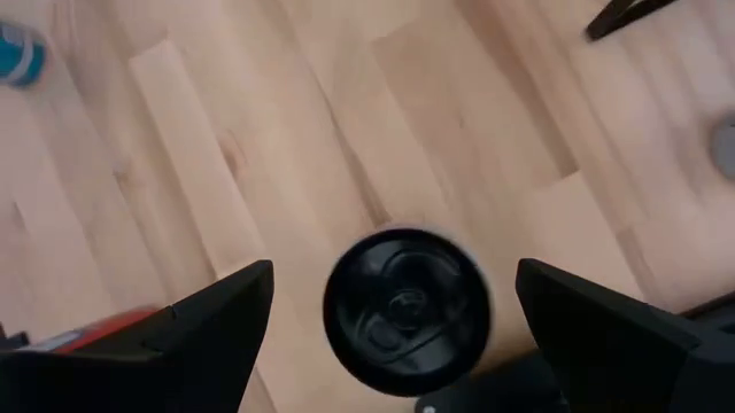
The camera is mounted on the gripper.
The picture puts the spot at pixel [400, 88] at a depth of 0.278 meters.
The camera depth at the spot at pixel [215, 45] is 0.295 meters.
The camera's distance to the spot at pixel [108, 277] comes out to 0.305 meters.
